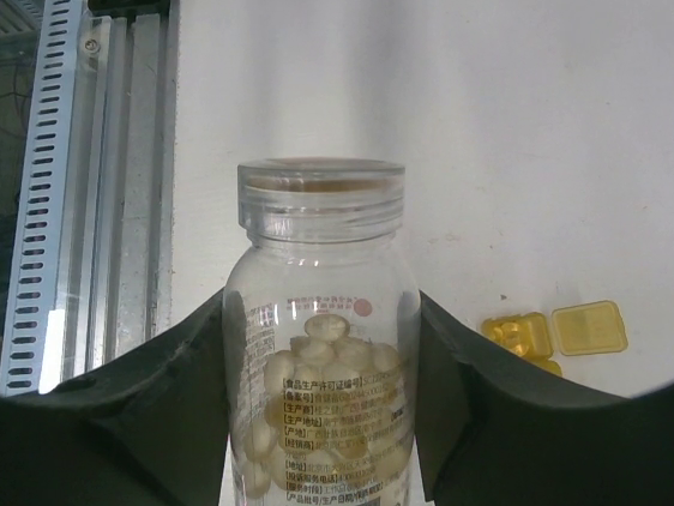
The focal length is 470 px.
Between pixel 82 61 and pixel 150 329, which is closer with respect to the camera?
pixel 150 329

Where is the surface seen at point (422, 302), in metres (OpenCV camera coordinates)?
(0.024, 0.014, 0.131)

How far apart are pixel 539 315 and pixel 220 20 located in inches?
13.18

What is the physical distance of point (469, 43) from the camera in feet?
1.19

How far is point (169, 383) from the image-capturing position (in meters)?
0.08

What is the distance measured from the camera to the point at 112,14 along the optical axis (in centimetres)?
39.3

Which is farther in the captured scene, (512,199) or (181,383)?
(512,199)

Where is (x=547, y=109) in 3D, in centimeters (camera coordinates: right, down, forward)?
(15.6, -10.6, 34.5)

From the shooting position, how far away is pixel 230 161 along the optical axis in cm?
35.1

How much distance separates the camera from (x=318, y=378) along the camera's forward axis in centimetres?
9.9

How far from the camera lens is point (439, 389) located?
10.2 cm

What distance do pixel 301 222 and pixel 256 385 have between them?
3.8cm

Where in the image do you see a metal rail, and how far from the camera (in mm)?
(62, 192), 358 mm

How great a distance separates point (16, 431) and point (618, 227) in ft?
1.17

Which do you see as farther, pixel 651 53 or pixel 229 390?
pixel 651 53

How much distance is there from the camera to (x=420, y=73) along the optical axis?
358mm

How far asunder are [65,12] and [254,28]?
178mm

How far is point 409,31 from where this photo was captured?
36.7cm
